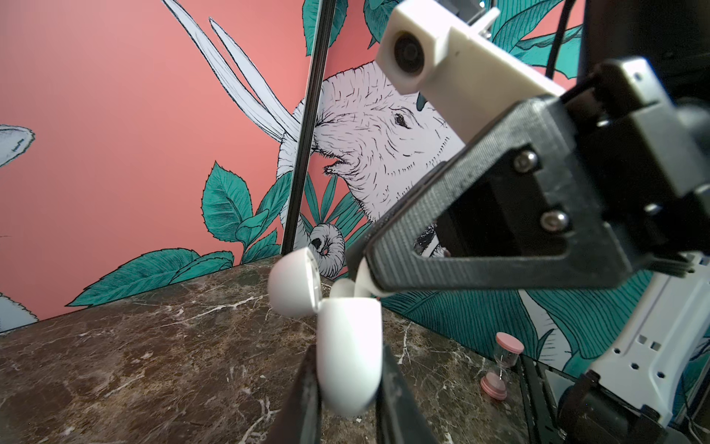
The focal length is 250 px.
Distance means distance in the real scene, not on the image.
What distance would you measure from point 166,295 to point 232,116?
1.371 ft

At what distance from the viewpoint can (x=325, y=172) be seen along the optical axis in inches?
33.28

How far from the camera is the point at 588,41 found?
137 millimetres

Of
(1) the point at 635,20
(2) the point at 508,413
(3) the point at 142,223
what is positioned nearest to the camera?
(1) the point at 635,20

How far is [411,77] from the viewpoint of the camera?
133mm

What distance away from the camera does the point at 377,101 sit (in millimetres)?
743

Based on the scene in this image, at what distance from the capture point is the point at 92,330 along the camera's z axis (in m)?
0.401

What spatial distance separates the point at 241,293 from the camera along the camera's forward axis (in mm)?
585

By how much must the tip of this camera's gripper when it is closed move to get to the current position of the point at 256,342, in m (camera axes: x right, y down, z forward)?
(-0.167, 0.168, 0.362)

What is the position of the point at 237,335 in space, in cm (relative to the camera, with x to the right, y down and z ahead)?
(-20.3, 21.0, 46.2)

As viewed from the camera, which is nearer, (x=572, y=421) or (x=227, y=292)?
(x=572, y=421)

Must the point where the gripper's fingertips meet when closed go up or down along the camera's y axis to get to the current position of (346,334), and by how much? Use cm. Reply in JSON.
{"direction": "up", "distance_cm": 1.9}

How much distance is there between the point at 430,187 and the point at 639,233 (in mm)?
73

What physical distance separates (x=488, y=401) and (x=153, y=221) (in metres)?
0.742

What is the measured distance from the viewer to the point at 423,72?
12.6 centimetres

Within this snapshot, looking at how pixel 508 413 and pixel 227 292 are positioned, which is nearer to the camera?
pixel 508 413

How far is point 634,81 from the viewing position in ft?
0.253

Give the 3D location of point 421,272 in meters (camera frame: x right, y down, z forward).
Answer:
(0.025, 0.018, 0.084)

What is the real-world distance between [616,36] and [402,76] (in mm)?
105

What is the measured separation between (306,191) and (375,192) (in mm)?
263

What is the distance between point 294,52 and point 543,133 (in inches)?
32.42

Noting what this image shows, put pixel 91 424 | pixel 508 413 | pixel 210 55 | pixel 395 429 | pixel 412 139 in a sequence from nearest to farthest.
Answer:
1. pixel 395 429
2. pixel 91 424
3. pixel 508 413
4. pixel 210 55
5. pixel 412 139

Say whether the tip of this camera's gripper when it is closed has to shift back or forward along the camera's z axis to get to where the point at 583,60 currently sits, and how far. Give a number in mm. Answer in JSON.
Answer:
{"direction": "forward", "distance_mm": 49}

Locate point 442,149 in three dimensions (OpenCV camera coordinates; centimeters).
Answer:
(25.1, -16.1, 65.9)

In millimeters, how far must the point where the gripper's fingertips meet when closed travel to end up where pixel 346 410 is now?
23

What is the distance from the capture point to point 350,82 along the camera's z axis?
783mm

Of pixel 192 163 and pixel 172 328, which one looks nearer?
pixel 172 328
